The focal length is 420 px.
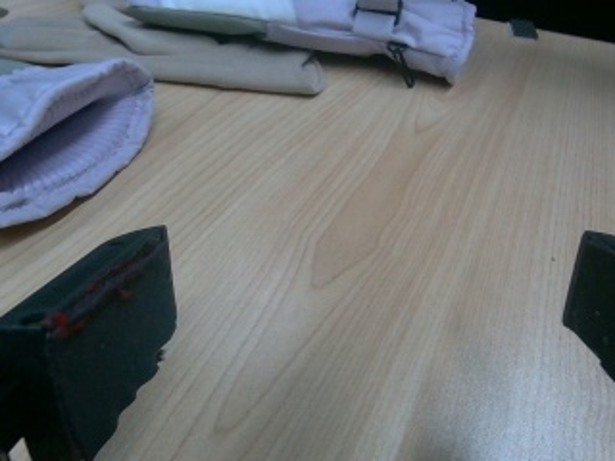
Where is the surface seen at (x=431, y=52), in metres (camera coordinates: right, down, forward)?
(0.080, -0.115, 0.265)

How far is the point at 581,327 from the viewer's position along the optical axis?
8.3 cm

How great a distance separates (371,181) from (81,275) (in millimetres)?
156

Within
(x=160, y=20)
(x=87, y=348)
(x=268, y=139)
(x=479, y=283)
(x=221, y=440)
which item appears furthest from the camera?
(x=160, y=20)

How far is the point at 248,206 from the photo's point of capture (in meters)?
0.191

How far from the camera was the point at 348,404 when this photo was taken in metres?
0.126

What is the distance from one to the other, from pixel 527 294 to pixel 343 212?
0.083 m

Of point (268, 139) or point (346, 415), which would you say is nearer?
point (346, 415)

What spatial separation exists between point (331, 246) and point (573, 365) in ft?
0.317

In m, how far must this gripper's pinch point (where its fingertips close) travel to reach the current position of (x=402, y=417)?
0.051

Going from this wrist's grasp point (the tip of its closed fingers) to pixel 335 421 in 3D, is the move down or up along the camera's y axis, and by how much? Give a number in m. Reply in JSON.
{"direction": "down", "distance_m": 0.049}

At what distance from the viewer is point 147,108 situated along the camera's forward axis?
225mm

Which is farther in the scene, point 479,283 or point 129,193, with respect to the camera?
point 129,193

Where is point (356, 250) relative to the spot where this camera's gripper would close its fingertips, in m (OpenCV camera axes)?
(0.004, 0.001, 0.059)

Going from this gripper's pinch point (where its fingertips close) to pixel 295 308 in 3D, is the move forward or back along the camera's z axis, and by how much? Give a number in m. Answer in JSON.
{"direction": "forward", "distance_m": 0.038}

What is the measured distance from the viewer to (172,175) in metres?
0.207

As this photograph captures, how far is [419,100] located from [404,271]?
5.97 inches

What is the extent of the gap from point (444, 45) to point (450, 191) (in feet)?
0.386

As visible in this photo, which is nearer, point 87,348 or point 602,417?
point 87,348

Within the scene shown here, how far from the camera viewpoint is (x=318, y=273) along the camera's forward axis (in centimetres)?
16.3

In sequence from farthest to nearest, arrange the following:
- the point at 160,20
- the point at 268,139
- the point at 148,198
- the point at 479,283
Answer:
the point at 160,20 > the point at 268,139 > the point at 148,198 > the point at 479,283

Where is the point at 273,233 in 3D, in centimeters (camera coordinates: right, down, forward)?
(-1.4, 0.1, 17.9)

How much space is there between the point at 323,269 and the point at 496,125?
160 millimetres

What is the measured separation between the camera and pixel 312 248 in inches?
6.78

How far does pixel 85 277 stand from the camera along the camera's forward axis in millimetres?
69

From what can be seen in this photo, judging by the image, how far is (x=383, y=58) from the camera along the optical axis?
321 millimetres

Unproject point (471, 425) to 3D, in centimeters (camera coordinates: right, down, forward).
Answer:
(4.9, 5.8, 12.1)
